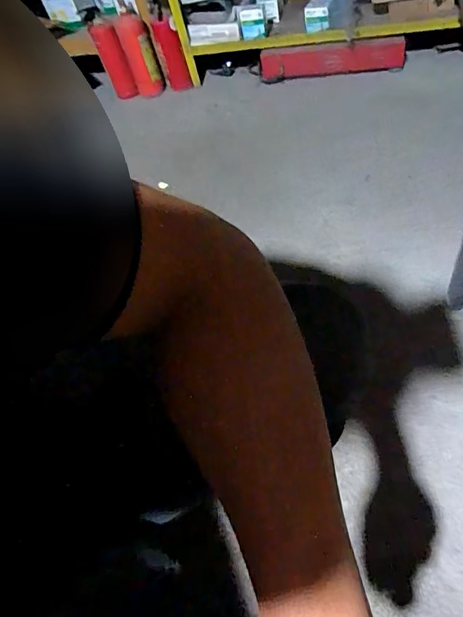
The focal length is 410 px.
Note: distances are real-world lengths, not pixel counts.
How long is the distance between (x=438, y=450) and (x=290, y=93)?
3.805ft

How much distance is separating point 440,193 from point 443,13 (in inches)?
27.85

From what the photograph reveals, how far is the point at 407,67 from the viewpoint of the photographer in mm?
1198

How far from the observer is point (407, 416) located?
58.9cm

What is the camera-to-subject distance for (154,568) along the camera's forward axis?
1.734 ft

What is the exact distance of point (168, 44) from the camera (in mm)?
1314

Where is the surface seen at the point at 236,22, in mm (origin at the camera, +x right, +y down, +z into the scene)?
(26, -875, 1225)

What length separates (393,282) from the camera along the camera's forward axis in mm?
741

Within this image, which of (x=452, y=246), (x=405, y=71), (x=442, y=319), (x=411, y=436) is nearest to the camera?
(x=411, y=436)

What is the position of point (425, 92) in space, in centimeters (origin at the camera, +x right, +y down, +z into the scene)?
(58.6, -64.9, 114.5)

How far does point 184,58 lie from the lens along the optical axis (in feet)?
4.413

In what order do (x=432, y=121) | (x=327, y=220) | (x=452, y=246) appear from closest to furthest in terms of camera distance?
1. (x=452, y=246)
2. (x=327, y=220)
3. (x=432, y=121)

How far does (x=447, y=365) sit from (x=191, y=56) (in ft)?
4.096

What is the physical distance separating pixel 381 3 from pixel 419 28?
14.3cm

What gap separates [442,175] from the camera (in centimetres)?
92.9

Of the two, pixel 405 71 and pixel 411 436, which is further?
pixel 405 71

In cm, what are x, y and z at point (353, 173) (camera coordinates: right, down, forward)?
(30.8, -33.6, 97.1)

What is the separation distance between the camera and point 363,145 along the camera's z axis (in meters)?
1.044

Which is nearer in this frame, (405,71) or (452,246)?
(452,246)

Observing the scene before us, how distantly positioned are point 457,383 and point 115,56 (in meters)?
1.433

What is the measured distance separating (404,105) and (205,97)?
663 mm

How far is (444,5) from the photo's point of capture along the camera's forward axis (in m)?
1.127
